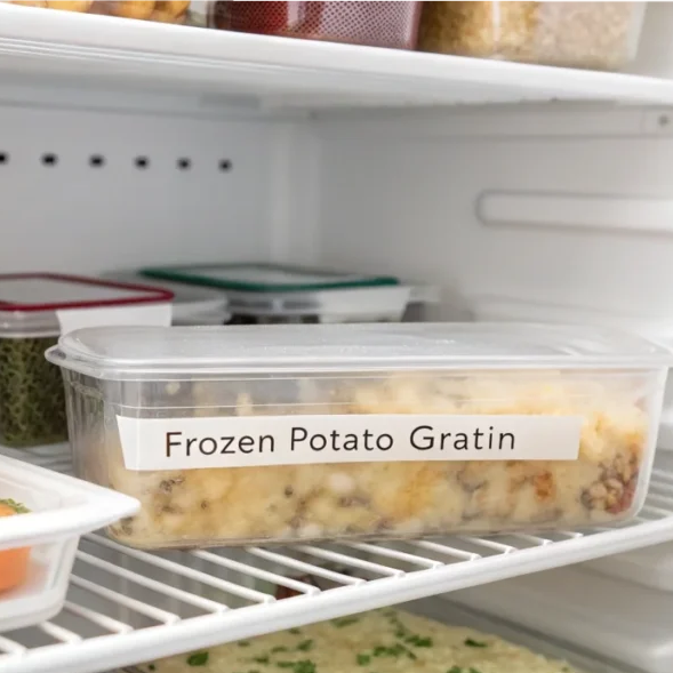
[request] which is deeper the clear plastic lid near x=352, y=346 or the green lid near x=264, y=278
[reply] The green lid.
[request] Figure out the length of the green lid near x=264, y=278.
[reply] 0.128 m.
